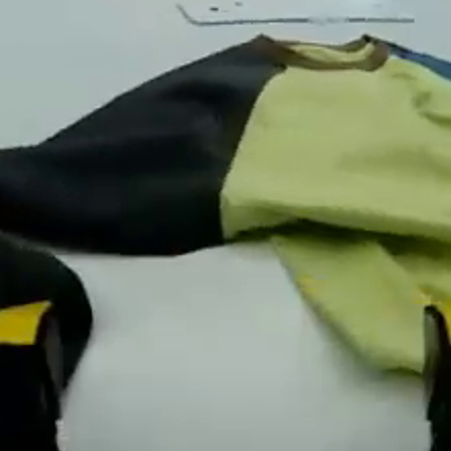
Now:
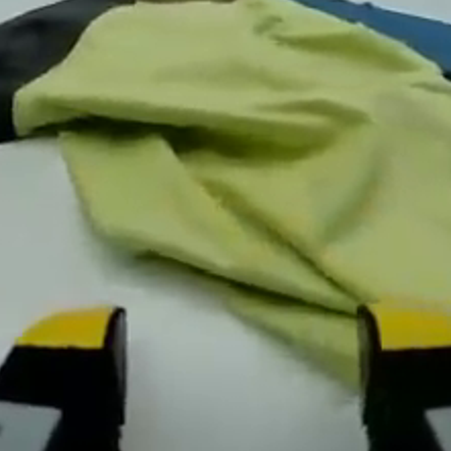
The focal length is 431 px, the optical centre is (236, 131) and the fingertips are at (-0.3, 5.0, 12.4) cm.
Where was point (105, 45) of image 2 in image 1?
[277, 123]
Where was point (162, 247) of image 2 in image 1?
[410, 362]
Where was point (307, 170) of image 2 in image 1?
out of view
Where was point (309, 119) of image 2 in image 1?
out of view
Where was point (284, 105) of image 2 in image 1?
out of view
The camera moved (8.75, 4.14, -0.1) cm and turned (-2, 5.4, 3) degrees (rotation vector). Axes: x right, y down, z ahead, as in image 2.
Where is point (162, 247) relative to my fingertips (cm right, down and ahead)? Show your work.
In image 1: (410, 362)
Lens distortion: too large to triangulate
Estimated depth ≈ 15.6 cm
Right of the camera ≈ -2.8 cm
Down from the camera ≈ 4.4 cm
Offset = (right, down, depth) - fingertips = (-2.8, 4.4, 15.6) - (-0.3, 5.0, 12.4) = (-2.5, -0.6, 3.2) cm
Between the fingers? no
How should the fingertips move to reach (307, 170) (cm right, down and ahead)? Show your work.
In image 1: out of view, so can't triangulate
Estimated depth ≈ 19.7 cm
Right of the camera = (x - centre x) * depth / focal length = (307 - 236) * 19.7 / 431 = 3.2 cm
Down from the camera = (y - centre y) * depth / focal length = (170 - 131) * 19.7 / 431 = 1.8 cm
Offset = (right, down, depth) - fingertips = (3.2, 1.8, 19.7) - (-0.3, 5.0, 12.4) = (3.5, -3.2, 7.3) cm
Between the fingers? no
